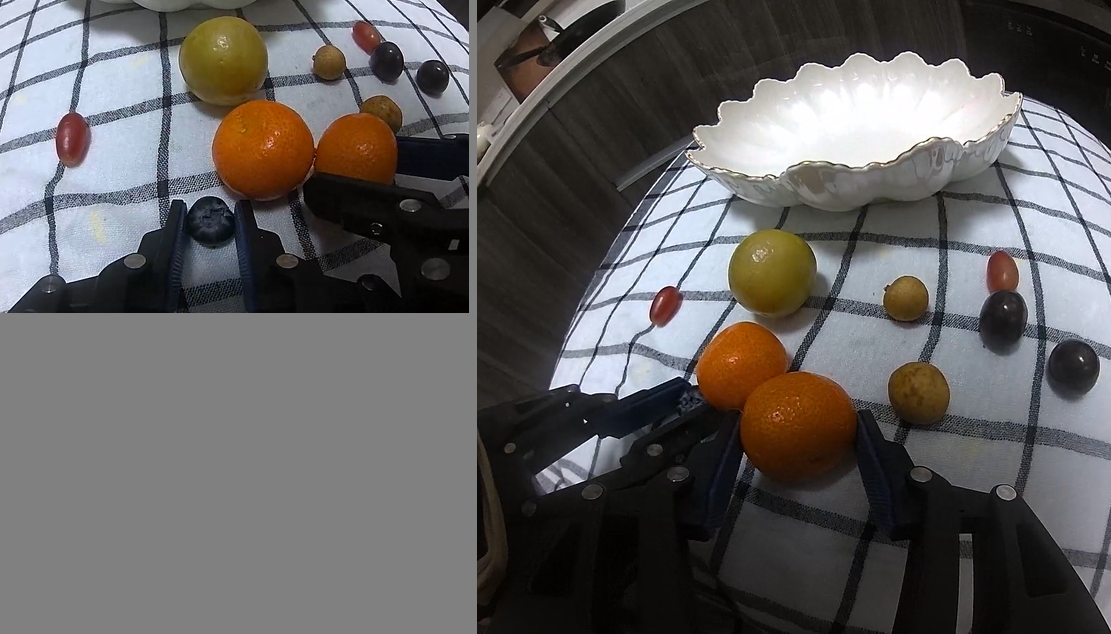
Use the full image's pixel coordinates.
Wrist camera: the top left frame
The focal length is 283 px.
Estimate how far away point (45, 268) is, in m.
0.11
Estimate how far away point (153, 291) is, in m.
0.07
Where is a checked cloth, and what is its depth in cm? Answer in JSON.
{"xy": [7, 72], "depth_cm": 18.0}
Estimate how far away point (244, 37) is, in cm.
13.4
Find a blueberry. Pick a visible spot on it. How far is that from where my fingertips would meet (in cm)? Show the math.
Where the fingertips would meet: at (209, 210), depth ~ 13.1 cm
Blueberry: at (210, 220), depth ~ 11.6 cm
Ahead = object depth - fingertip depth = 11.6 - 13.1 = -1.5 cm
Right of the fingertips ~ 0.0 cm
Down from the fingertips ~ 0.0 cm
Total distance = sqrt(ahead**2 + right**2 + down**2) = sqrt((-1.5)**2 + 0.0**2 + 0.0**2) = 1.5 cm
